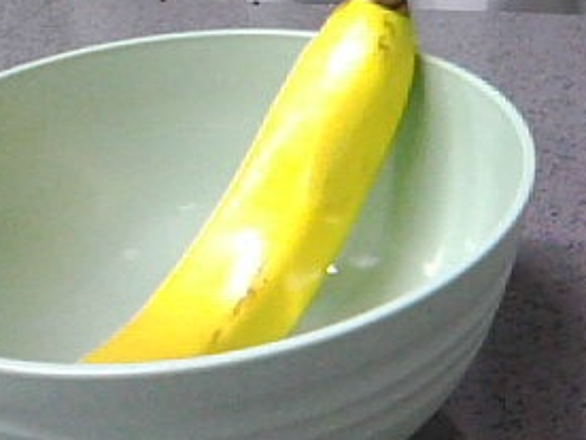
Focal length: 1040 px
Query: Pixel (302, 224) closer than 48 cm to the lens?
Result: yes
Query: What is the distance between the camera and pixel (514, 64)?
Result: around 58.9 cm
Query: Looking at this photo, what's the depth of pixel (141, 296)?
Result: around 38.2 cm
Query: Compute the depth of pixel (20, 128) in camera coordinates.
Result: around 37.2 cm
